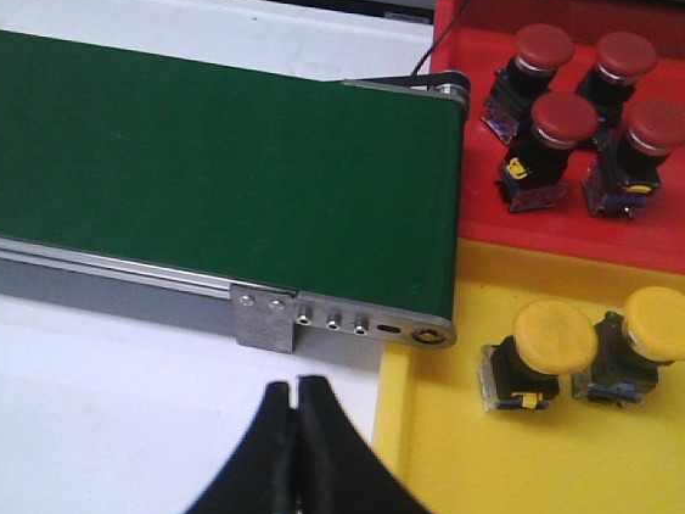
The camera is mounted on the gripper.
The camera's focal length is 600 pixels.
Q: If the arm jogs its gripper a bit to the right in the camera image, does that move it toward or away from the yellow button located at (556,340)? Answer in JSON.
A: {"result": "toward"}
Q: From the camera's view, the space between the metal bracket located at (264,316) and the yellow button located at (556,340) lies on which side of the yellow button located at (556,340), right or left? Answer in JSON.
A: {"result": "left"}
